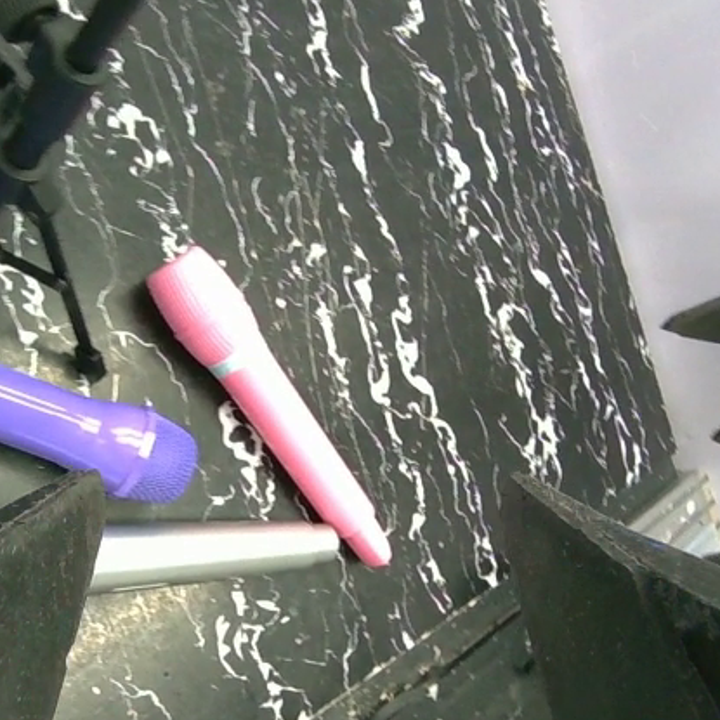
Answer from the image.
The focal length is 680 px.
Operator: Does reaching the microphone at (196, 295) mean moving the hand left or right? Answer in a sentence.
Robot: In this image, the microphone at (196, 295) sits on the gripper's left.
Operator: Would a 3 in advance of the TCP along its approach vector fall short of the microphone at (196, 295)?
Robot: yep
